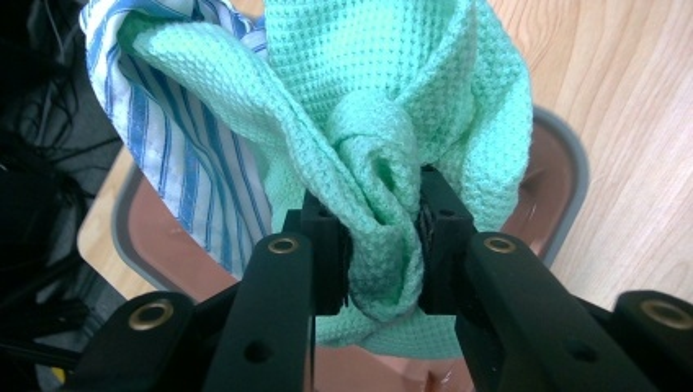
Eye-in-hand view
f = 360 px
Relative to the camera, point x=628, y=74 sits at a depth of 24.0 centimeters.
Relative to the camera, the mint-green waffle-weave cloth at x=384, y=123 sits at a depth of 8.9 centimeters.
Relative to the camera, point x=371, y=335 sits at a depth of 10.9 centimeters.
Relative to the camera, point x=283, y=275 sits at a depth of 6.7 centimeters.
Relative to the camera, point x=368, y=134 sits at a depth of 8.8 centimeters.
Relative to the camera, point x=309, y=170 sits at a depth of 8.6 centimeters.
